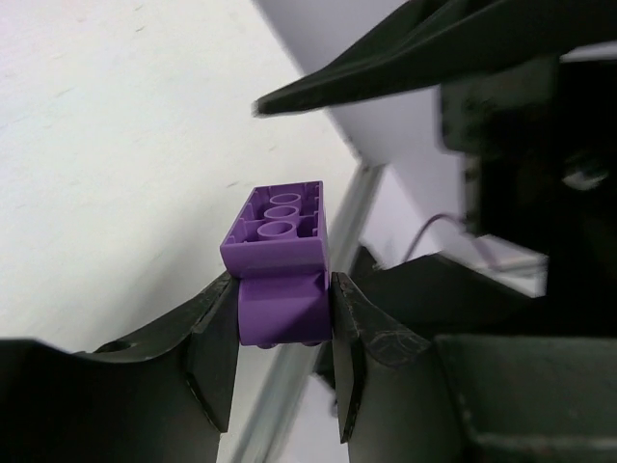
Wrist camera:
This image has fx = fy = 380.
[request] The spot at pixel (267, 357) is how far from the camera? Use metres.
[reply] Estimated at 0.371 metres.
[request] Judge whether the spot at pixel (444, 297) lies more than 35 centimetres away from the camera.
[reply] No.
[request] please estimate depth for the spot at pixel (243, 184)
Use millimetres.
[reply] That's 395 millimetres.
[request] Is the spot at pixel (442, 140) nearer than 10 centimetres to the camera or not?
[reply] No.
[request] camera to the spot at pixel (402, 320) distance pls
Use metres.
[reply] The depth is 0.143 metres.
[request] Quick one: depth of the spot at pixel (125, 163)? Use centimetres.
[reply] Estimated at 30.3 centimetres.
